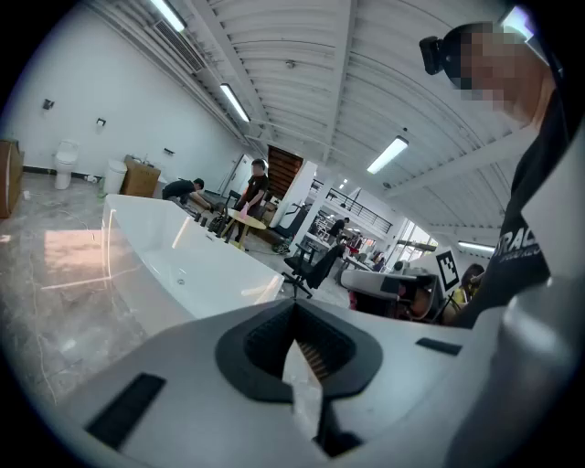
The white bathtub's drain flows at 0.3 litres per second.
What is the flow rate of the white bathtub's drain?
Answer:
0.3 litres per second
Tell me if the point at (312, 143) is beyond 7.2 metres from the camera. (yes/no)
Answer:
No
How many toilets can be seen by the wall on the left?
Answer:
There is one toilet.
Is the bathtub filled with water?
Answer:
No, it's empty.
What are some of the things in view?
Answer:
Bathtub, toilet, office chair, people, ceiling lights
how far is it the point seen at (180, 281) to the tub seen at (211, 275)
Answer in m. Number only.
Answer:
0.30
